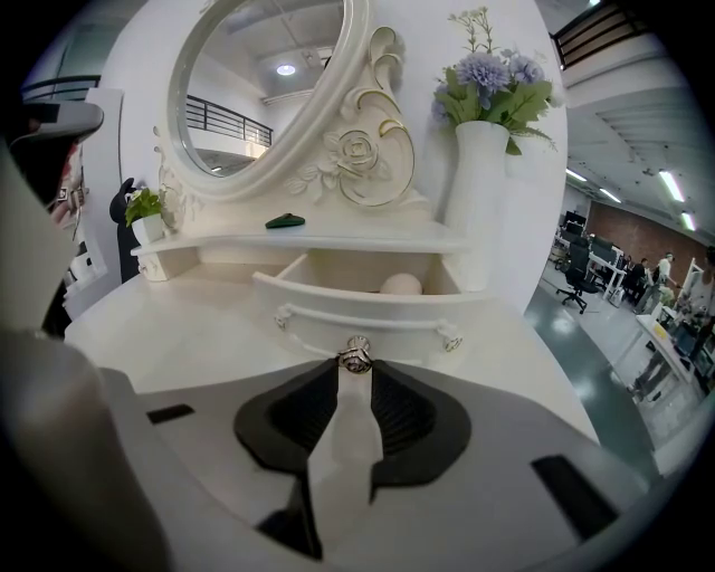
Prompt: Give the depth of the point at 485,200 relative to the camera. No need to be exact.
Response: 18 cm

Prompt: Which one is closer to the lens, the point at 293,234 or the point at 335,226, in this image?
Response: the point at 293,234

Prompt: depth of the point at 316,240
No need to be exact.
Response: 16 cm

Prompt: Depth estimate for the point at 498,366, please. No need to be exact.
Response: 13 cm

Prompt: Kindly provide the distance between the point at 316,240 and the point at 293,234. No need to be exact.
Response: 4 cm

